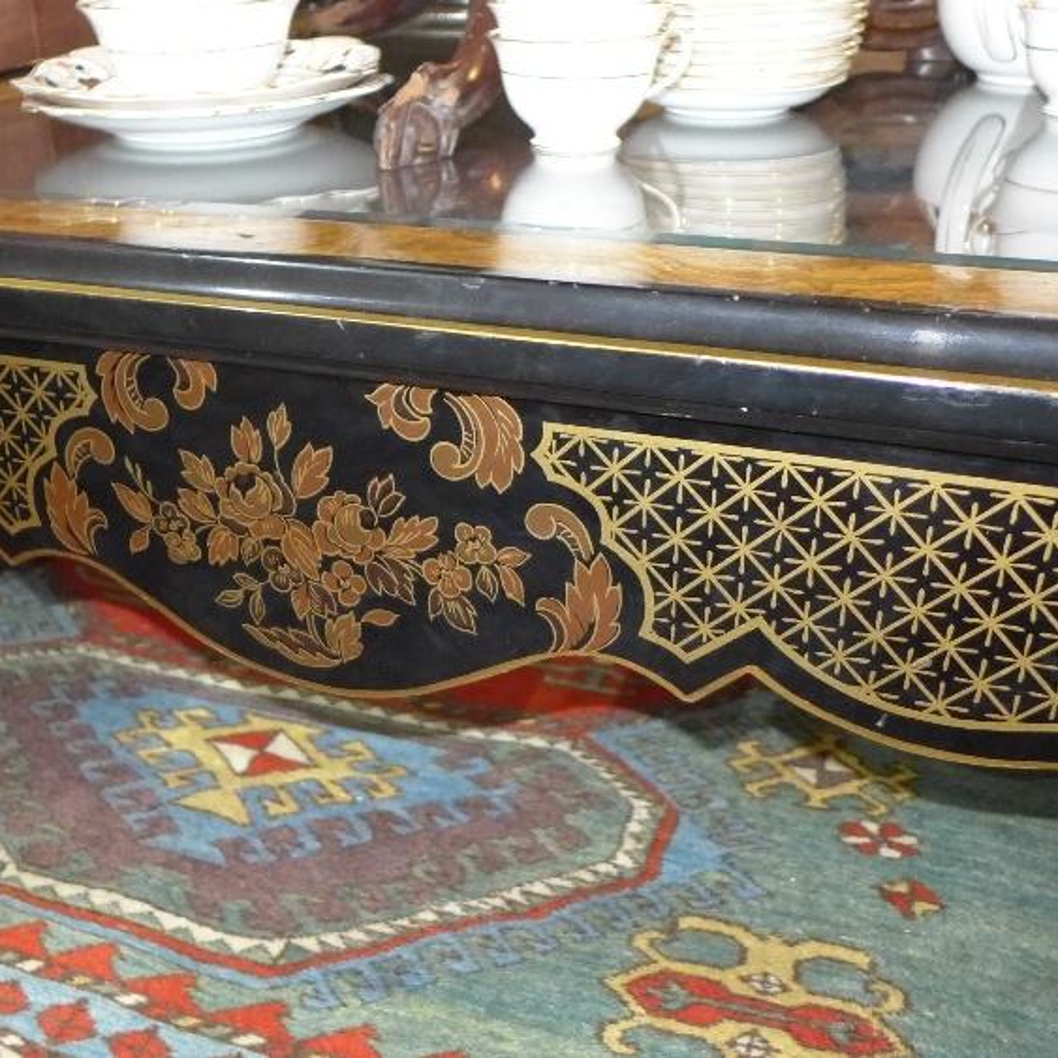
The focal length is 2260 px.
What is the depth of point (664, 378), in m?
0.98
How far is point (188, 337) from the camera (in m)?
1.07
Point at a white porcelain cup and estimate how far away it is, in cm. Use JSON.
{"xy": [583, 85], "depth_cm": 115.0}
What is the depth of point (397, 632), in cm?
110.8
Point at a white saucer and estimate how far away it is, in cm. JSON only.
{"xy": [209, 119], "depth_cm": 124.9}
